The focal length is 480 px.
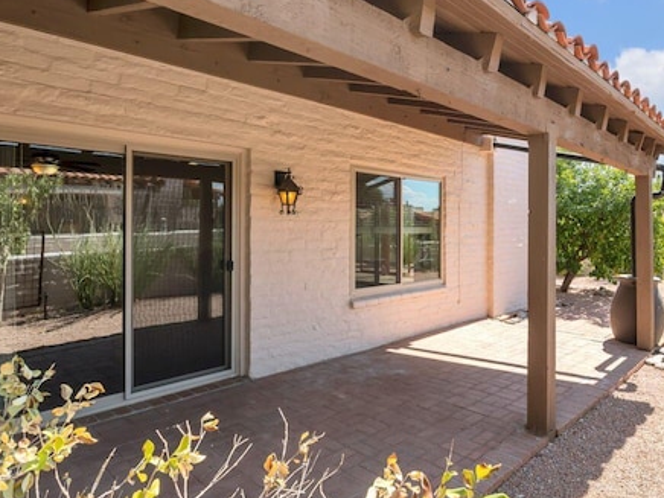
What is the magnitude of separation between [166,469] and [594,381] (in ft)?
15.4

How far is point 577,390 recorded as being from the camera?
4.52m

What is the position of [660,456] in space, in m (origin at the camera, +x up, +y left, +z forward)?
(-1.52, -2.40, 3.37)

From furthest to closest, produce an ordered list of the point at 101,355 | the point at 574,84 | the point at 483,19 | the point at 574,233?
the point at 574,233
the point at 101,355
the point at 574,84
the point at 483,19

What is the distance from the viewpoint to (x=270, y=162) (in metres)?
4.87

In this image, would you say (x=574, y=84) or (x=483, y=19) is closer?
(x=483, y=19)

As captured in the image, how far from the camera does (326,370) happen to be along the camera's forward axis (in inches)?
204

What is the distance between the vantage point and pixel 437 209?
277 inches

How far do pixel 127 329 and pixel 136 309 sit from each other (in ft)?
0.56

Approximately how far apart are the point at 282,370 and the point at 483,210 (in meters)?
4.40

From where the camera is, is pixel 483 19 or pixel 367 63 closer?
pixel 367 63

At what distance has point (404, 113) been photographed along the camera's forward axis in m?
5.16

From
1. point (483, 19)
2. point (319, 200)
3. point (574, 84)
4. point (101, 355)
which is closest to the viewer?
point (483, 19)

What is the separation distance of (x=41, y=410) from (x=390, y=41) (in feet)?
12.0

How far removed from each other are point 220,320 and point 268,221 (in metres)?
1.05

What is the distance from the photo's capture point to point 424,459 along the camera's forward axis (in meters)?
3.31

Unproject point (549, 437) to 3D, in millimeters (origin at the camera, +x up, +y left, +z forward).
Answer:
(-1434, -1656, 3597)

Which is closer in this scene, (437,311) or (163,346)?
(163,346)

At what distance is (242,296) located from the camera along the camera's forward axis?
4.86 metres

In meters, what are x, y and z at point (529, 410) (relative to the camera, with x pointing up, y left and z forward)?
(-1.26, -1.54, 3.69)

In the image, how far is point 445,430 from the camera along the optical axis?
12.3ft

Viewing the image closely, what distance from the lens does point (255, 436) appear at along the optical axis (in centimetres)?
371

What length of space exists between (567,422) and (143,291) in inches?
145
